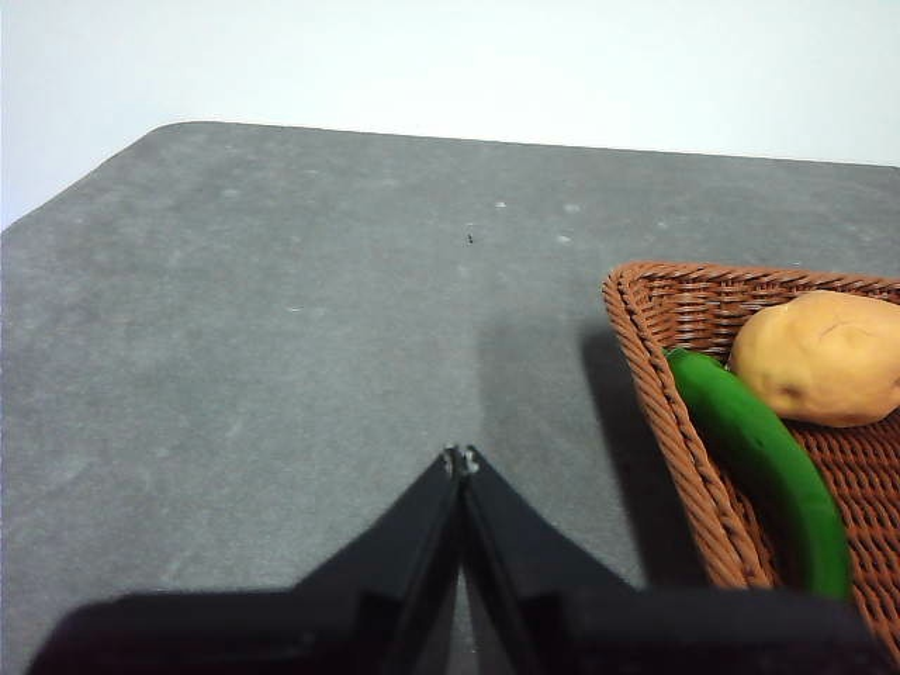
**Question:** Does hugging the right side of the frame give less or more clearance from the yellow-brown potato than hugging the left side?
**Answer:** Less.

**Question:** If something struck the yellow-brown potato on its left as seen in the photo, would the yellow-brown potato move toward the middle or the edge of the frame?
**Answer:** The edge.

